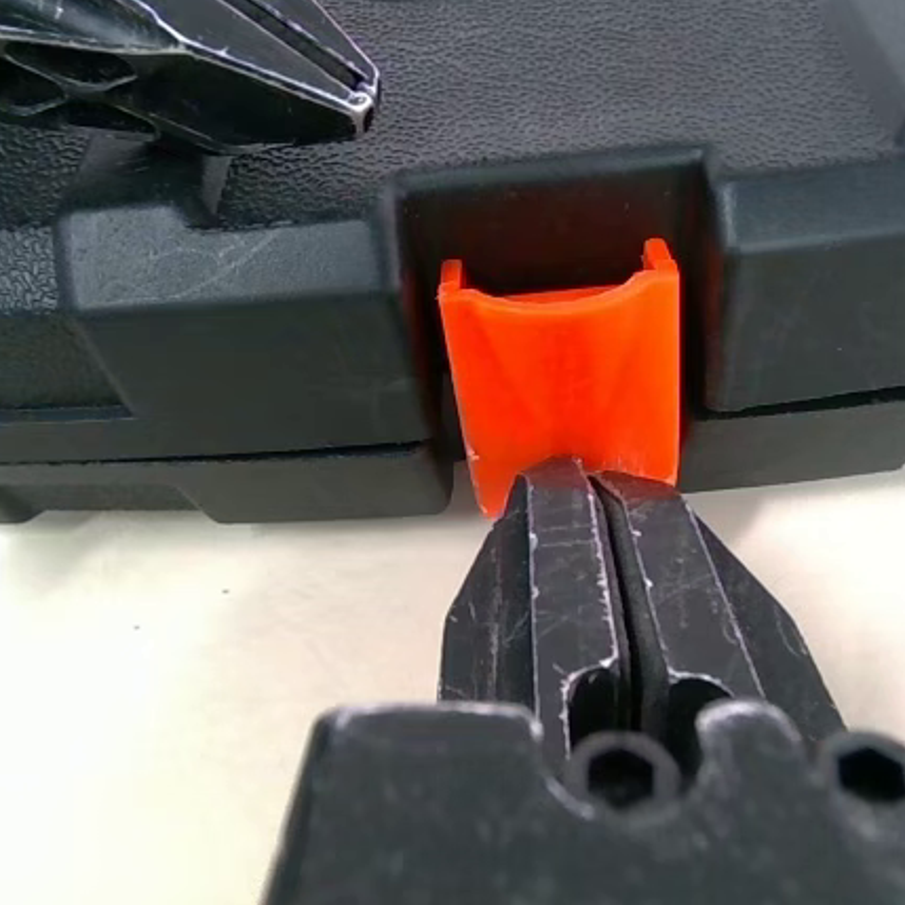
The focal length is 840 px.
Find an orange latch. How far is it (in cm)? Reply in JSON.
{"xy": [564, 374], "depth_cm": 9.2}
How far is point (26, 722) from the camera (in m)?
0.131
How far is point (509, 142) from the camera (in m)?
0.093
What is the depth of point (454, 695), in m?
0.064
